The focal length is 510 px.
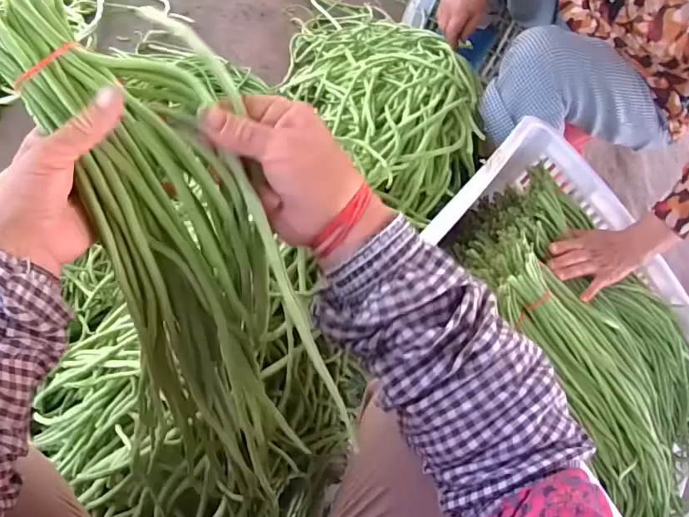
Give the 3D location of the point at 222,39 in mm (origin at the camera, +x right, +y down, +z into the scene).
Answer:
(-242, -488, 1039)

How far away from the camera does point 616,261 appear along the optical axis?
711 mm

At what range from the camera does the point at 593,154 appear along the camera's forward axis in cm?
139.0

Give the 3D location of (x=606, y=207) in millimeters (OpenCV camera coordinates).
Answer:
(434, -84, 748)

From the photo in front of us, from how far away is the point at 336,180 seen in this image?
0.975 feet

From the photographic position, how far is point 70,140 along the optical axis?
9.44 inches

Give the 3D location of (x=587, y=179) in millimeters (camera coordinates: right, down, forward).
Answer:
(401, -125, 751)

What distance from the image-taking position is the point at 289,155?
287 millimetres

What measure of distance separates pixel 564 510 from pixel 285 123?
277 mm

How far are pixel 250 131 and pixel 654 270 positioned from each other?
73.8 cm

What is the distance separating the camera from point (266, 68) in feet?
3.53

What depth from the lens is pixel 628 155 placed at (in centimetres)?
141.2

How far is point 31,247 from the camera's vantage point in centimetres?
24.2

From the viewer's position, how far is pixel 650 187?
5.066 ft
